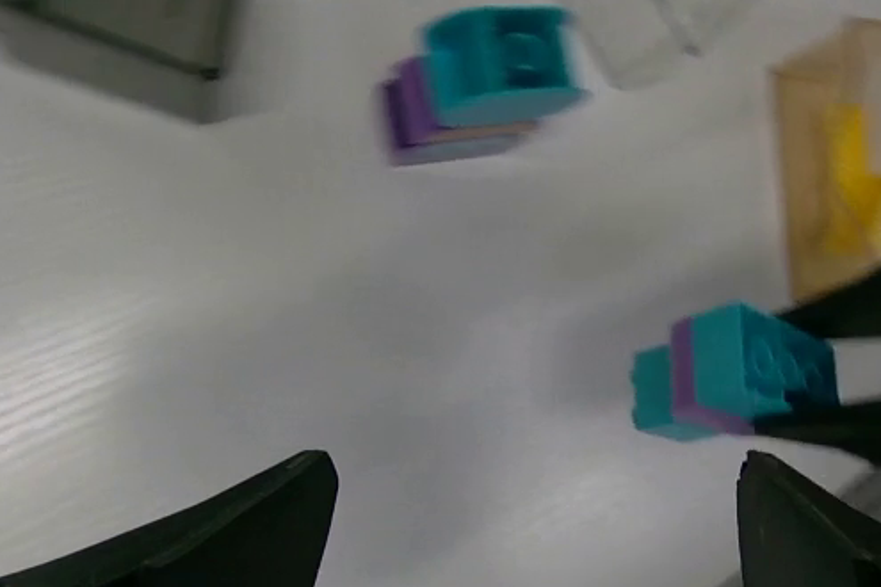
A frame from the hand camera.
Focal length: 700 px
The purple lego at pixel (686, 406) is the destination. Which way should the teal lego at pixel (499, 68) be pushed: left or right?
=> right
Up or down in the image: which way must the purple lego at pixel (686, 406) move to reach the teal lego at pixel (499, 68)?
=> up
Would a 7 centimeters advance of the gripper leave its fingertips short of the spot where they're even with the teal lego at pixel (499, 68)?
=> yes
